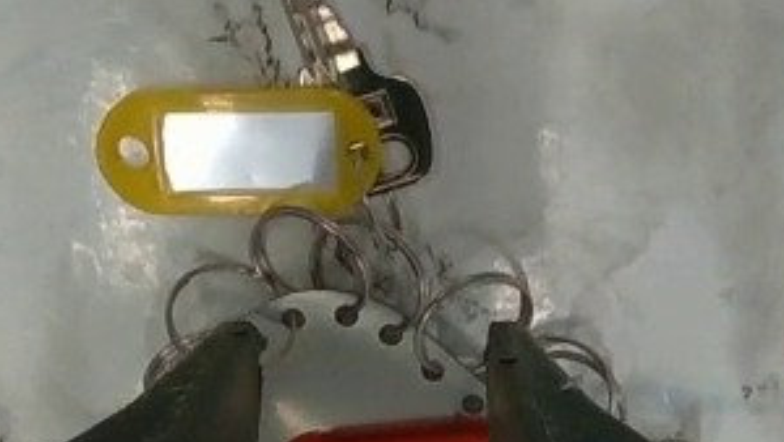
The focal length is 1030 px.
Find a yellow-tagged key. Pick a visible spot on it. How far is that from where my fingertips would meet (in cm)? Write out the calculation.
Where the fingertips would meet: pixel (370, 345), depth ≈ 14.9 cm
Yellow-tagged key: pixel (181, 150), depth ≈ 17.7 cm
Forward = object depth - fingertip depth = 17.7 - 14.9 = 2.8 cm
Right of the fingertips ≈ -3.4 cm
Down from the fingertips ≈ -3.0 cm
Straight-line distance = √(forward² + right² + down²) = √(2.8² + (-3.4)² + (-3.0)²) = 5.3 cm
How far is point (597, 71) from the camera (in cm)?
17.4
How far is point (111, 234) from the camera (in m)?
0.184
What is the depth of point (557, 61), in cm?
17.3
